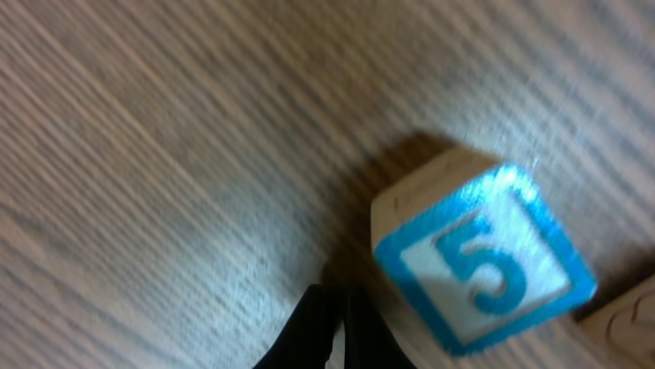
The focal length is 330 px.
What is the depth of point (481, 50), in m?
0.08
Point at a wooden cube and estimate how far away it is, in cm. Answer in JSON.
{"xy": [476, 255], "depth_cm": 6.0}
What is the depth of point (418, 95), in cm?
8.4
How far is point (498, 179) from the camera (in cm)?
5.6
